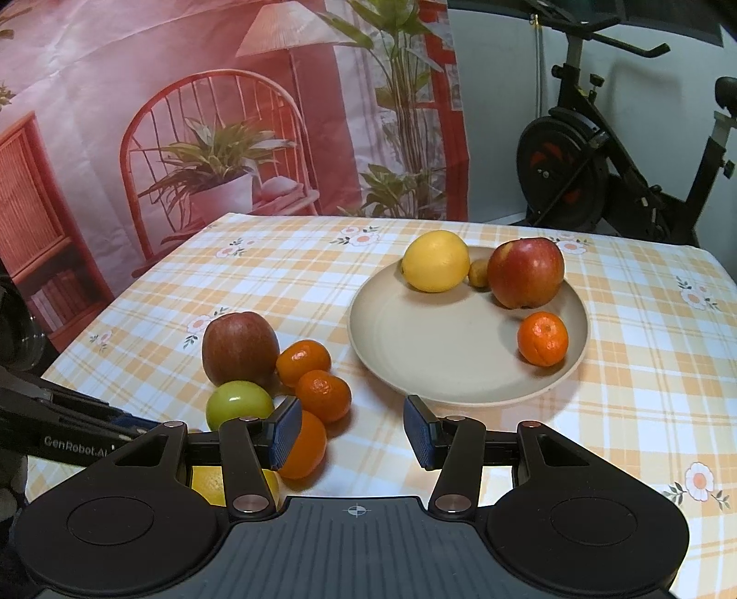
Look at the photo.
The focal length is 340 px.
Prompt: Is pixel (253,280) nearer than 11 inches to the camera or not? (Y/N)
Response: N.

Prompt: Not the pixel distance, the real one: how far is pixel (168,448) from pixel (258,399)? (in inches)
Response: 5.6

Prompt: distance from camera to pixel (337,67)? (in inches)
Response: 24.7

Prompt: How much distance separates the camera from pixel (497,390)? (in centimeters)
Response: 22.0

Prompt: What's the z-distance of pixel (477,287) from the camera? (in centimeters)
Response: 30.6

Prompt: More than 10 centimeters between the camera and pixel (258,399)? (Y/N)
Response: Y.

